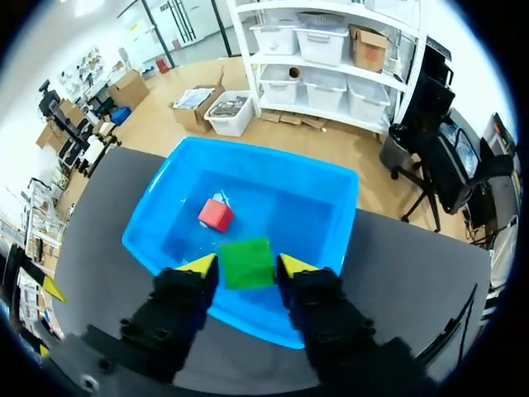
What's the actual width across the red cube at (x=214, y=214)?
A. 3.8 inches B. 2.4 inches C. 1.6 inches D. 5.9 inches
C
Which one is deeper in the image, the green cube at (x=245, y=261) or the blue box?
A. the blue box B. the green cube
A
